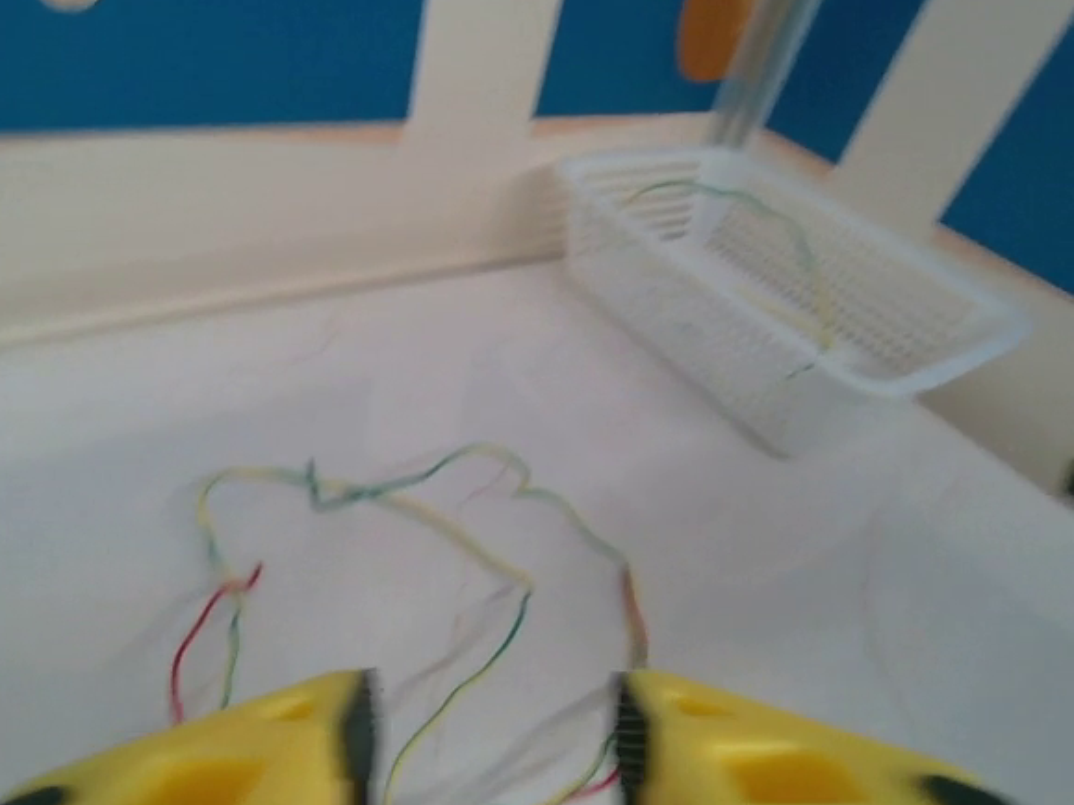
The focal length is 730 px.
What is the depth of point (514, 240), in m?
0.719
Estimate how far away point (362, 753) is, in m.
0.090
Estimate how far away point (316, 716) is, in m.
0.077
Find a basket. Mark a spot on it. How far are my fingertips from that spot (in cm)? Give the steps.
Where the fingertips would meet: pixel (493, 706), depth ≈ 9.4 cm
Basket: pixel (787, 305), depth ≈ 72.4 cm
Ahead = object depth − fingertip depth = 72.4 − 9.4 = 63.0 cm
Right of the fingertips ≈ 30.3 cm
Down from the fingertips ≈ -16.4 cm
Distance = √(ahead² + right² + down²) = √(63.0² + 30.3² + (-16.4)²) = 71.8 cm
